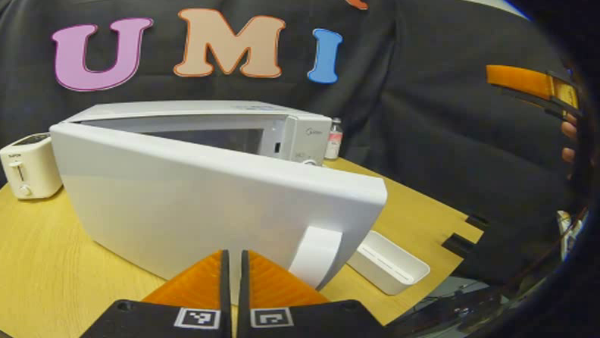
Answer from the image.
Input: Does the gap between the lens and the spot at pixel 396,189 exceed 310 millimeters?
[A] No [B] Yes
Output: [B] Yes
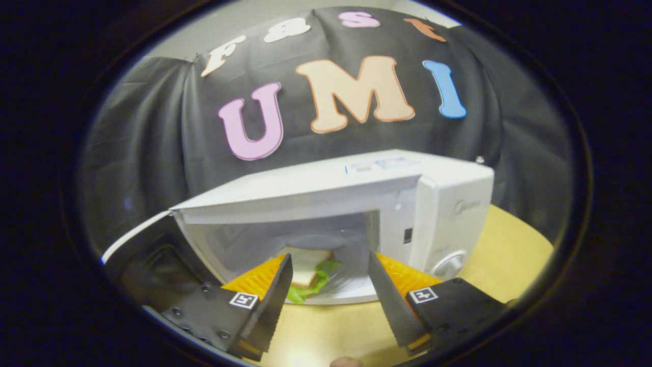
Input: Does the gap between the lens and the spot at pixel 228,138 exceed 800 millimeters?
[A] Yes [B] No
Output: [B] No
